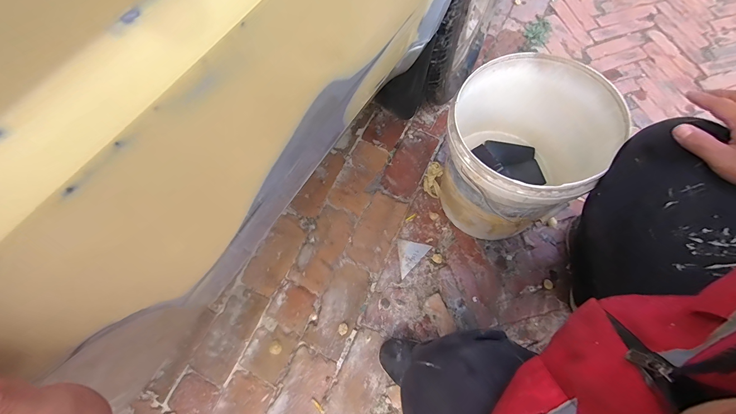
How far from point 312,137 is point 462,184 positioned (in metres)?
0.384

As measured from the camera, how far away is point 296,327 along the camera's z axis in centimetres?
76.7

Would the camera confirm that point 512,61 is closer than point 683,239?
No

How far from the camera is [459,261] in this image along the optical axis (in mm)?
800

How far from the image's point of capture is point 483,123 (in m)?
0.774

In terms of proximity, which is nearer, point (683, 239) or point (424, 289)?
point (683, 239)

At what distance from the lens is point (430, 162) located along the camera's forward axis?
2.985 feet

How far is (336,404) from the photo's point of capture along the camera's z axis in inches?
27.36

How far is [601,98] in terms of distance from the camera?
1.891ft

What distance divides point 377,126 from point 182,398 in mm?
860

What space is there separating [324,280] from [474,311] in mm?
383

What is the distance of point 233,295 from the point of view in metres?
0.794

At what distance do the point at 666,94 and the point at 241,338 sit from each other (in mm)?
1341

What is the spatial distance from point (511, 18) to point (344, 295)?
104.1 centimetres

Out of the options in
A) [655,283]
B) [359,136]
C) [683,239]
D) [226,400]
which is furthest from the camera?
[359,136]

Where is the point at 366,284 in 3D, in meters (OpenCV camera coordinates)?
(-0.005, 0.200, 0.803)

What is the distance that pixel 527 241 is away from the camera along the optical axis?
31.74 inches

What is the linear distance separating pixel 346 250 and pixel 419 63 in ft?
1.598

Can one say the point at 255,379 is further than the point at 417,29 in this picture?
Yes

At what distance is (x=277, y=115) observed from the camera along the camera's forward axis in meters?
0.822

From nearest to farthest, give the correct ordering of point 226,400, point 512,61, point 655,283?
point 655,283, point 512,61, point 226,400

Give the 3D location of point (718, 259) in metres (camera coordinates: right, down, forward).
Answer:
(0.423, 0.063, 0.374)

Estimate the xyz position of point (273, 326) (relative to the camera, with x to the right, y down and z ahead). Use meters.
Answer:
(-0.236, 0.297, 0.774)
